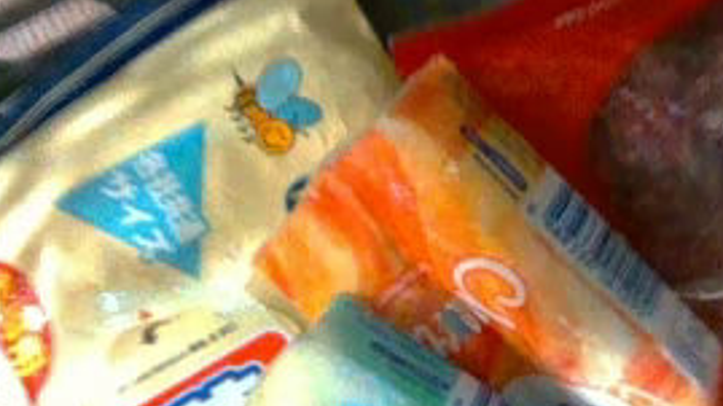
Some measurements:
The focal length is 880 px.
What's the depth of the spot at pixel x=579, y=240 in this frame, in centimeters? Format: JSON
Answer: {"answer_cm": 14.2}
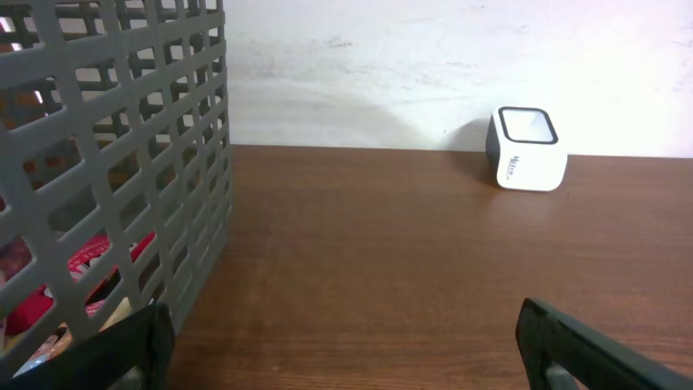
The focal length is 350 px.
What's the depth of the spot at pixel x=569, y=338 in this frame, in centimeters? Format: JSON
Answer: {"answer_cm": 7.5}
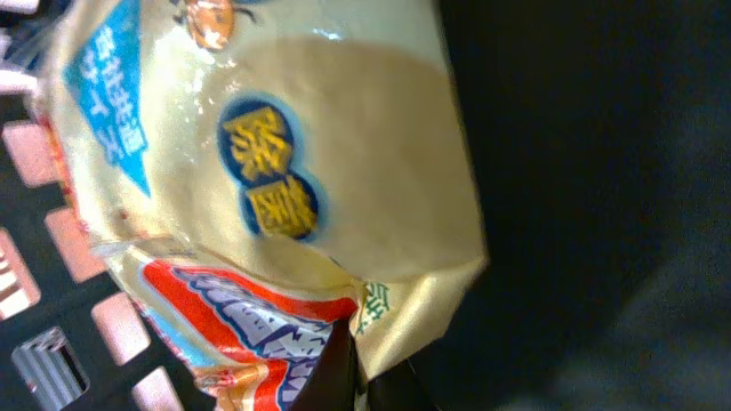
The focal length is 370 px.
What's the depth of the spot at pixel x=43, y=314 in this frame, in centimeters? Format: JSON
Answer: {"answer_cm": 12.1}
